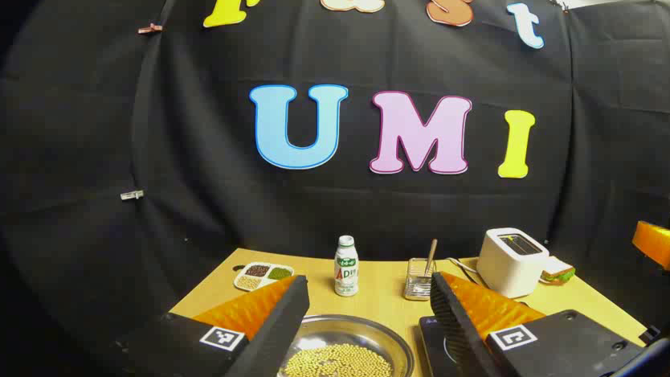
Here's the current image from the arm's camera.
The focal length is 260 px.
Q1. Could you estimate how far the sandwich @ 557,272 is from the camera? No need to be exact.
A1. 51 centimeters

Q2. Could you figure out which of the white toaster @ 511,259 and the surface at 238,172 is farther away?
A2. the surface at 238,172

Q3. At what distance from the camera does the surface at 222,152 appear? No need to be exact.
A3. 85 centimeters

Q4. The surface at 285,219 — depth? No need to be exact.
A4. 92 centimeters

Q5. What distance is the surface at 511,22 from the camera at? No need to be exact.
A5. 66 centimeters

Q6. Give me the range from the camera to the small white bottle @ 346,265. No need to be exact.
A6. 63 centimeters

